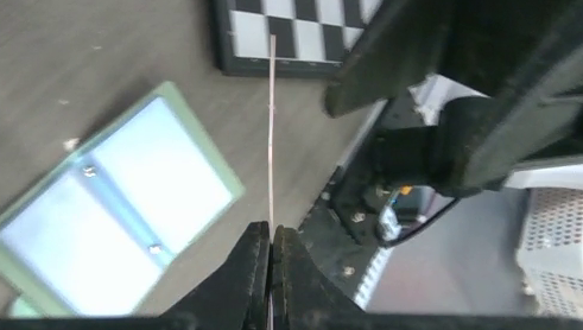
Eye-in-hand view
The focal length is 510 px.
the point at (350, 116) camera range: 0.541m
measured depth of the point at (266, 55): 0.422m
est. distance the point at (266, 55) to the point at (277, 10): 0.044m
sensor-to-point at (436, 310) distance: 0.646m
